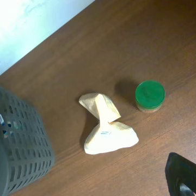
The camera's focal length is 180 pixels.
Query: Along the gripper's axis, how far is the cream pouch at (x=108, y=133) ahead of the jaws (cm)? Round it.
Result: 30 centimetres
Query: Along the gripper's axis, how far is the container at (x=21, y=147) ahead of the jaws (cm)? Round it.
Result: 21 centimetres
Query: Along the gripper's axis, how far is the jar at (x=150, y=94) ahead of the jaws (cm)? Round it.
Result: 31 centimetres
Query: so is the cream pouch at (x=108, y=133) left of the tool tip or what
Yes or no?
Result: No
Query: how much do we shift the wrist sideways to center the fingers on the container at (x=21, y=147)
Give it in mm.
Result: Left: 113 millimetres
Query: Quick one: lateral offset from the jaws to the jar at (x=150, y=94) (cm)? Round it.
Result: Right: 17 centimetres
